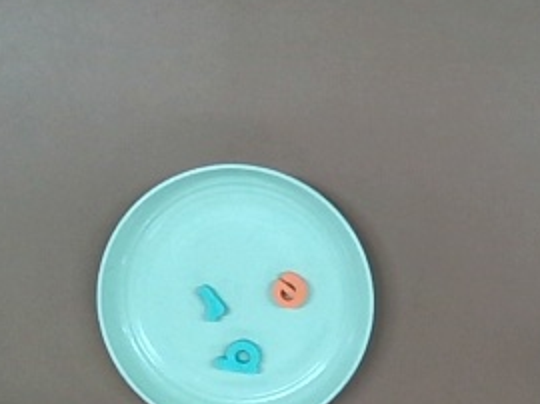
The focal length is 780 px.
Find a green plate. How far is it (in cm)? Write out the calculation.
Pixel: (159, 345)
Edge pixels: (97, 300), (375, 300)
Span in the image = 375 − 97 = 278 px
Real span ≈ 20.0 cm
Depth = focal length × real span / span in the image = 780 × 20.0 / 278 = 56.1 cm
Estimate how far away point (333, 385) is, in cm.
56.9
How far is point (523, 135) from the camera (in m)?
0.559
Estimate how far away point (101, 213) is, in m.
0.574
